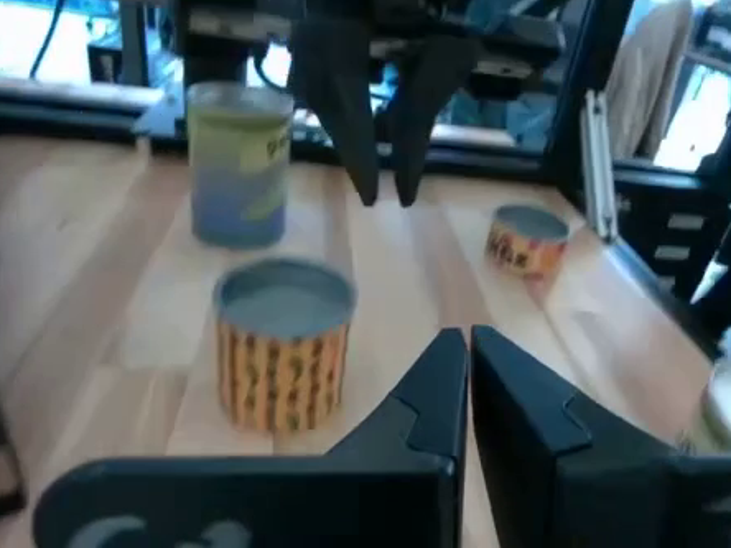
| breadth of the blue-topped can (inches) | 2.4 |
| the blue-topped can max extent (inches) | 4.2 |
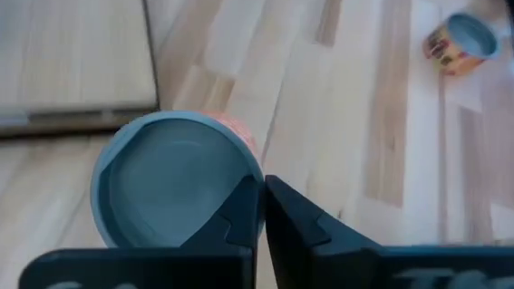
| breadth of the can near (460, 44) (inches) | 2.7 |
